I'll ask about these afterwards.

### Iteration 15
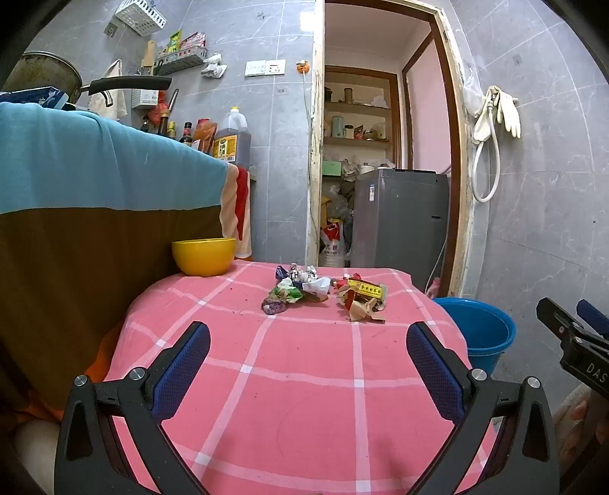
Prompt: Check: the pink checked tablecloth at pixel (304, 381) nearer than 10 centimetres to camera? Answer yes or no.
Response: no

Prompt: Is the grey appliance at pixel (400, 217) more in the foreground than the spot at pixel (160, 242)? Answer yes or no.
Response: no

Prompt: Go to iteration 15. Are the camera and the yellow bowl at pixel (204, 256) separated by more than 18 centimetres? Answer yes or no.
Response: yes

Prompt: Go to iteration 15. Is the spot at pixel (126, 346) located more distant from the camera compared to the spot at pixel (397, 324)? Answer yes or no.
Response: no


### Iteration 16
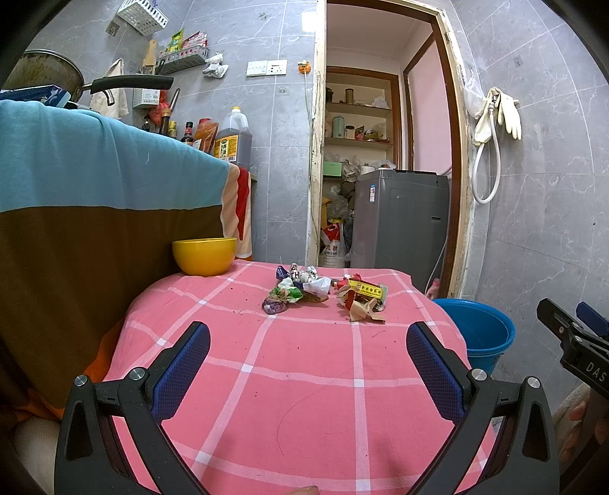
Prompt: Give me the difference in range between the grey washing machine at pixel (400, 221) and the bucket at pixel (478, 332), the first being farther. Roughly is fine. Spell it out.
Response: seventy-eight centimetres


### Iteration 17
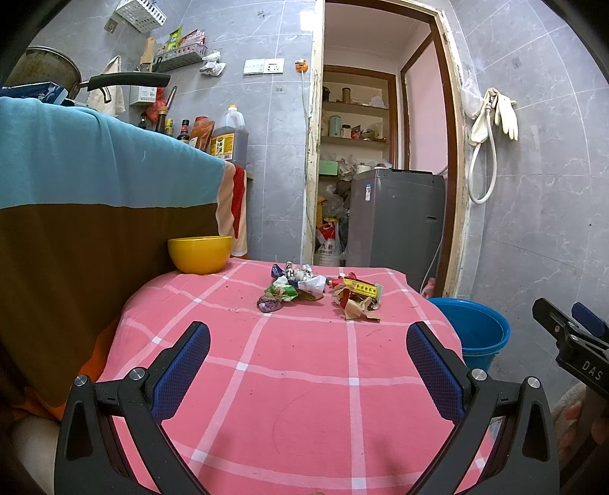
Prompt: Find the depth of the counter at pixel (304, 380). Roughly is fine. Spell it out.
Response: nineteen centimetres

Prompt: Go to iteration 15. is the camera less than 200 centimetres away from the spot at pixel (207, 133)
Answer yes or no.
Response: yes

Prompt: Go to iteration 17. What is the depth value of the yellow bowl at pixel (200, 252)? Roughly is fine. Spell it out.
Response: thirty-nine centimetres


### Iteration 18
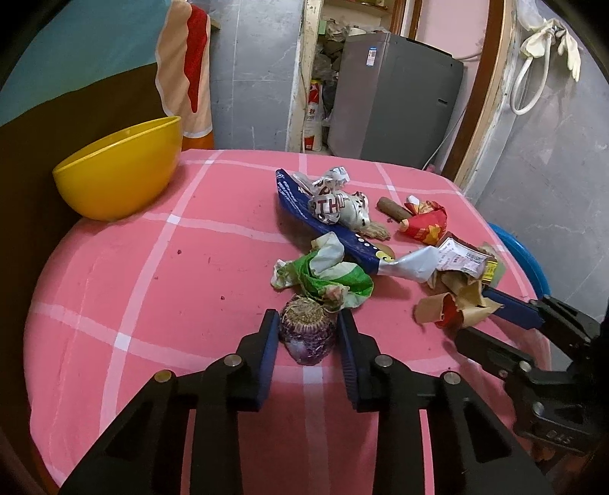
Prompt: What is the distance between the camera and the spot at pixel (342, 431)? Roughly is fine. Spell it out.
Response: nine centimetres

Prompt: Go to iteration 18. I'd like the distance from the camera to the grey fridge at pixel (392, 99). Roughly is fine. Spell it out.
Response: eighty-three centimetres

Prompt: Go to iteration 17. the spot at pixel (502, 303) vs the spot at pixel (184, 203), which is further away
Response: the spot at pixel (502, 303)

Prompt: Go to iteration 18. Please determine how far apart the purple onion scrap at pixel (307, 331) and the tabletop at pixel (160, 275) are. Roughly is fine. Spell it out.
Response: ten centimetres

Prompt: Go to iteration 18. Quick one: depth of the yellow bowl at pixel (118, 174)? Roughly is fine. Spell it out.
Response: twelve centimetres

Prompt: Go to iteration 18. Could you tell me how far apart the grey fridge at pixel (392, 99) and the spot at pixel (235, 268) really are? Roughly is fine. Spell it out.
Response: one hundred nine centimetres

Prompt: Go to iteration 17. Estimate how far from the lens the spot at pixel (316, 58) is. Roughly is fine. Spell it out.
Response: seventy-three centimetres

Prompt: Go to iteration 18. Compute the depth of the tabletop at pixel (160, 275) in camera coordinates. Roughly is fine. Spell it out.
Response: thirteen centimetres

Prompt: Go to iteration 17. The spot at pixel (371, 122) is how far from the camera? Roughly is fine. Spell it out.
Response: two hundred one centimetres

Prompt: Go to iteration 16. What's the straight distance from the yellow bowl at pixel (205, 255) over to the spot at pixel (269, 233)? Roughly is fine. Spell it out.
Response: fifty-three centimetres

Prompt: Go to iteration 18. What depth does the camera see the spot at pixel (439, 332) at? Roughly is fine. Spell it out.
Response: thirteen centimetres

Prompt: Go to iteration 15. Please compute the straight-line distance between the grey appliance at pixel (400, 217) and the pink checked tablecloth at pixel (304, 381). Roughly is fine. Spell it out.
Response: one hundred twenty-four centimetres

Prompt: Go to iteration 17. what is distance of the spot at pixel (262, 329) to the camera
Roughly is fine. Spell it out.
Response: twenty-five centimetres

